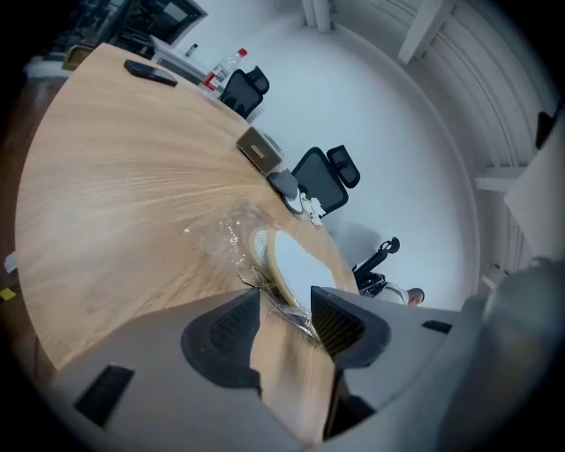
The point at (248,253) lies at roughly 150 mm from the camera.
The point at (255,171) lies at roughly 326 mm from the camera.
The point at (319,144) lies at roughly 1310 mm from the camera.
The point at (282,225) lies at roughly 283 mm from the camera.
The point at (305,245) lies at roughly 324 mm from the camera.
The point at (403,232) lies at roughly 1295 mm from the camera.
